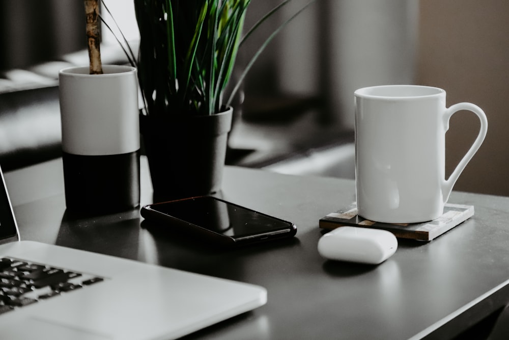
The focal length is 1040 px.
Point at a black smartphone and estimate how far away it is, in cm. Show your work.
Position in the image: (219, 220)
Edges: (141, 210), (295, 233)
Apparent size = √((295 - 141)² + (233 - 210)²) = 156 px
True size ≈ 12.8 cm
Distance = focal length · true size / apparent size = 1040 · 12.8 / 156 = 85.3 cm
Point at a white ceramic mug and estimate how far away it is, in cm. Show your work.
Position in the image: (405, 152)
Edges: (397, 223), (413, 85)
Apparent size = √((413 - 397)² + (223 - 85)²) = 139 px
True size ≈ 11.2 cm
Distance = focal length · true size / apparent size = 1040 · 11.2 / 139 = 83.8 cm
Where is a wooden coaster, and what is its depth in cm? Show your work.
Position in the image: (406, 229)
Edges: (319, 223), (473, 213)
Apparent size = √((473 - 319)² + (223 - 213)²) = 154 px
True size ≈ 12.6 cm
Distance = focal length · true size / apparent size = 1040 · 12.6 / 154 = 85.1 cm
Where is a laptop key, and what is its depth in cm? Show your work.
Position in the image: (50, 280)
Edges: (31, 285), (68, 275)
Apparent size = √((68 - 31)² + (285 - 275)²) = 38 px
True size ≈ 2.7 cm
Distance = focal length · true size / apparent size = 1040 · 2.7 / 38 = 73.9 cm
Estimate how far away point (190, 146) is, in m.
0.955
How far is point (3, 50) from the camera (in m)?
0.965
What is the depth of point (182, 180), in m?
0.969
